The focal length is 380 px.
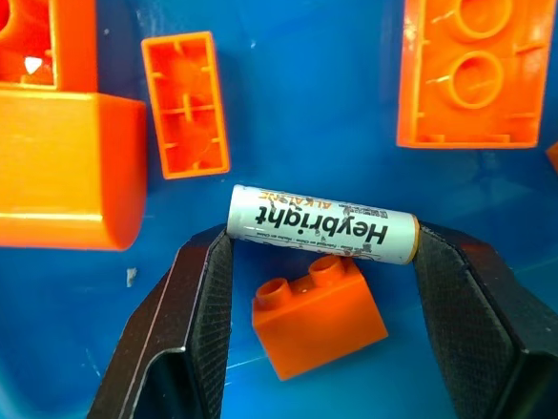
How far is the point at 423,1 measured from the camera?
8.0 cm

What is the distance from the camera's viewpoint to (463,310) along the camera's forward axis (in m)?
0.072

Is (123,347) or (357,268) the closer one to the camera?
(123,347)

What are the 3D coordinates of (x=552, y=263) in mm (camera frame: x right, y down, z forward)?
(81, 16, 113)

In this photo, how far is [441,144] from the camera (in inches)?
3.39

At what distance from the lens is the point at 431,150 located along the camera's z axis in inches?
4.12

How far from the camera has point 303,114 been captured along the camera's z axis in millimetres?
101

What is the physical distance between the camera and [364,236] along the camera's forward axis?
9.4cm

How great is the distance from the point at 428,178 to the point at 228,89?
60 millimetres

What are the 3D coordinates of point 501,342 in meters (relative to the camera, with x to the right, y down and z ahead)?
(0.036, 0.021, 0.061)

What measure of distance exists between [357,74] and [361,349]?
7.5 cm

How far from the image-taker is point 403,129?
0.093 metres

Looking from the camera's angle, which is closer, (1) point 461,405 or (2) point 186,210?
(1) point 461,405

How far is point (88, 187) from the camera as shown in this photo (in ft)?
0.242

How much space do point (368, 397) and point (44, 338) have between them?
93mm

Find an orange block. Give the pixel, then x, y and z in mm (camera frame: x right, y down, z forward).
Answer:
(320, 312), at (11, 27, 98)

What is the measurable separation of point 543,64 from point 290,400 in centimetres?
10.1
